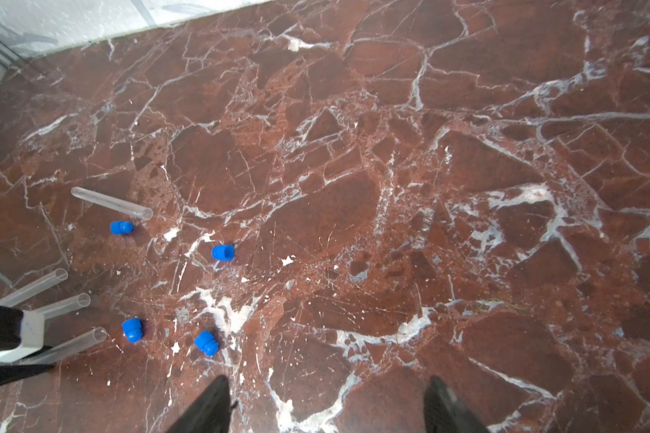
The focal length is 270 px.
please estimate depth for the blue stopper @ column 206, row 344
=> 0.262 metres
please estimate depth for the tube @ column 139, row 212
=> 0.343 metres
Looking at the image, is the blue stopper @ column 206, row 344 situated on the gripper's left or right?
=> left
Work out how far left or right the tube @ column 139, row 212 is from the claw.
=> left: 0.237 metres
